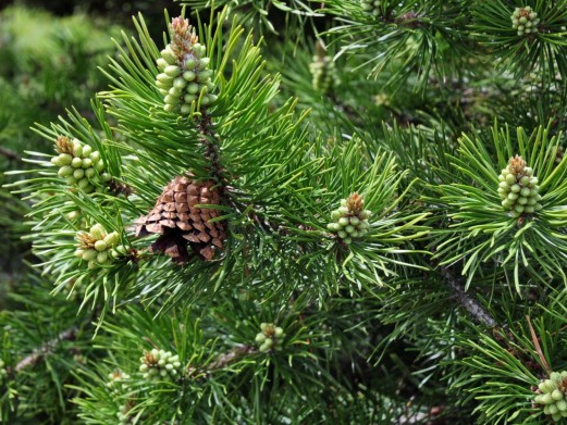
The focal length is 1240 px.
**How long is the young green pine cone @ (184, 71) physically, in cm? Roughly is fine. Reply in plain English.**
The real-world length of the young green pine cone @ (184, 71) comes to approximately 4 cm.

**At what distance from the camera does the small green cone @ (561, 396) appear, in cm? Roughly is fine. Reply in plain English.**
The small green cone @ (561, 396) appears at a camera distance of 55 cm.

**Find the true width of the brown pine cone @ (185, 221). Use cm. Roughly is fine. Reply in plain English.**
The width of the brown pine cone @ (185, 221) is 4 cm.

